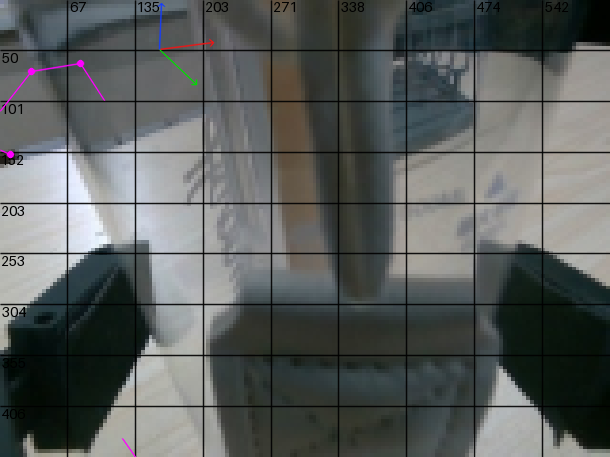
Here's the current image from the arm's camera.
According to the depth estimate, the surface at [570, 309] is 7.0 cm from the camera.
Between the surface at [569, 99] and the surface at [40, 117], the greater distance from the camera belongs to the surface at [40, 117].
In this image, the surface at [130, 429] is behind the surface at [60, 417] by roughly 9.3 cm.
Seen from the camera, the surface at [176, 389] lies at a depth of 16.5 cm.
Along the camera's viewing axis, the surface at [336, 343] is 5.3 cm out.
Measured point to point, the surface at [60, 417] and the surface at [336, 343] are 4.8 cm apart.
